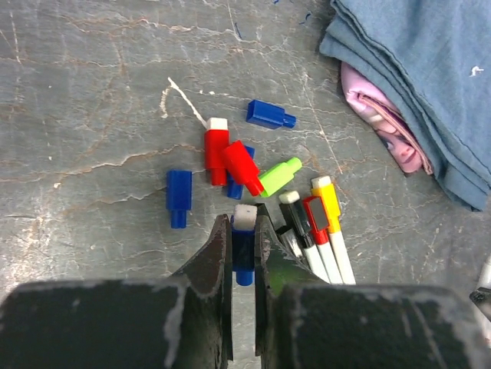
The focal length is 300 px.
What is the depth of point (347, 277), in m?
0.221
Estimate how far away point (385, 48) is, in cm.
20.2
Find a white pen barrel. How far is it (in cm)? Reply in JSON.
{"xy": [338, 245], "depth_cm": 21.8}
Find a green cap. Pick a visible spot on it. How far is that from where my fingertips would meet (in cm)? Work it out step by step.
Where the fingertips would meet: pixel (245, 222), depth ≈ 14.9 cm
Green cap: pixel (278, 176), depth ≈ 19.6 cm
Forward = object depth − fingertip depth = 19.6 − 14.9 = 4.7 cm
Right of the fingertips ≈ 2.1 cm
Down from the fingertips ≈ -2.4 cm
Distance = √(forward² + right² + down²) = √(4.7² + 2.1² + (-2.4)²) = 5.7 cm
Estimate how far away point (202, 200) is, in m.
0.186
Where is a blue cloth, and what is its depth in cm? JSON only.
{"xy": [418, 49], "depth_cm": 22.1}
